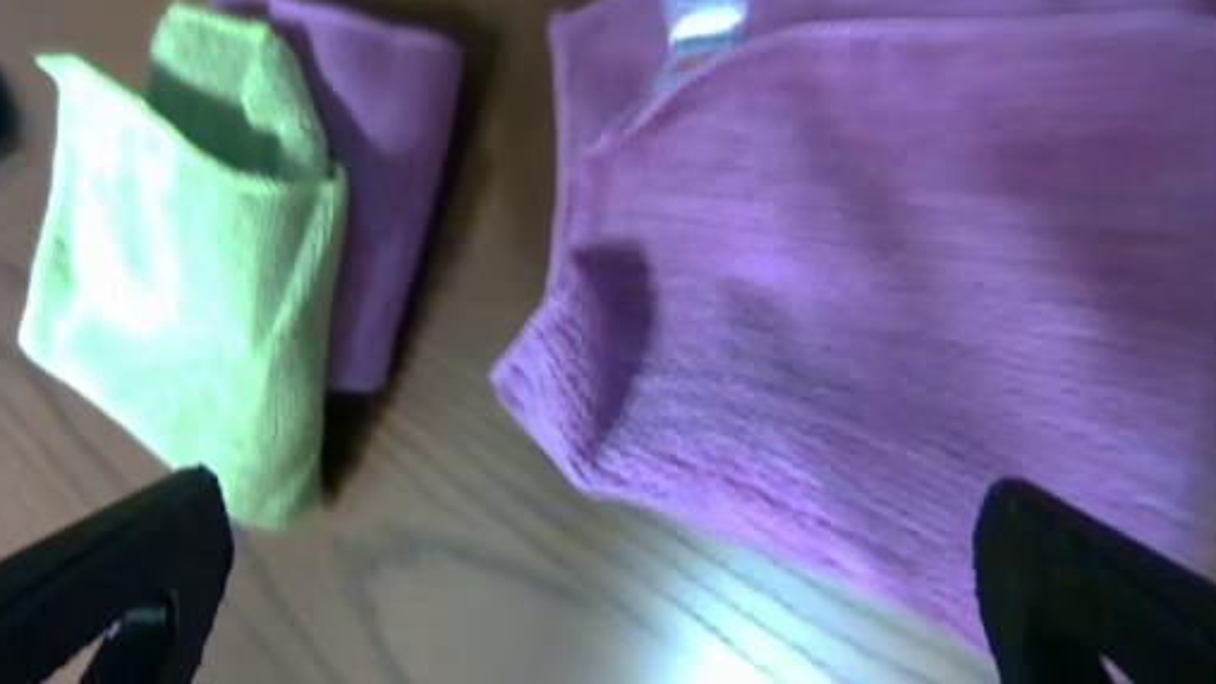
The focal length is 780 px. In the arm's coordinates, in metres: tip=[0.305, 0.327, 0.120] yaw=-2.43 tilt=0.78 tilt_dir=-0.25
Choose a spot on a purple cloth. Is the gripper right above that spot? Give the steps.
Purple cloth: at (913, 264)
Where the gripper would land: (789, 475)
Offset right in the image ≈ 0.026 m
Offset up in the image ≈ 0.047 m
Image right, in the arm's axes = (cos(yaw), sin(yaw)) = (cos(-2.43), sin(-2.43)) = (-0.757, -0.653)
Image up, in the arm's axes = (-sin(yaw), cos(yaw)) = (0.653, -0.757)
Move = offset right · image right + offset up · image up = 0.026 · (-0.757, -0.653) + 0.047 · (0.653, -0.757) = (0.011, -0.053) m
Goal = tip + move = (0.305, 0.327) + (0.011, -0.053) = (0.316, 0.274) m
Length of the move = √(0.011² + (-0.053)²) = 0.054 m
Lined up (within 0.02 m)? 0.054 ≥ 0.02, so no
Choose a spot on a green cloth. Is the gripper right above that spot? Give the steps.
Green cloth: at (187, 249)
Where the gripper would land: (789, 475)
Offset right in the image ≈ -0.186 m
Offset up in the image ≈ 0.061 m
Image right, in the arm's axes = (cos(yaw), sin(yaw)) = (cos(-2.43), sin(-2.43)) = (-0.757, -0.653)
Image up, in the arm's axes = (-sin(yaw), cos(yaw)) = (0.653, -0.757)
Move = offset right · image right + offset up · image up = -0.186 · (-0.757, -0.653) + 0.061 · (0.653, -0.757) = (0.181, 0.075) m
Goal = tip + move = (0.305, 0.327) + (0.181, 0.075) = (0.486, 0.402) m
Length of the move = √(0.181² + 0.075²) = 0.196 m
Lined up (within 0.02 m)? 0.196 ≥ 0.02, so no
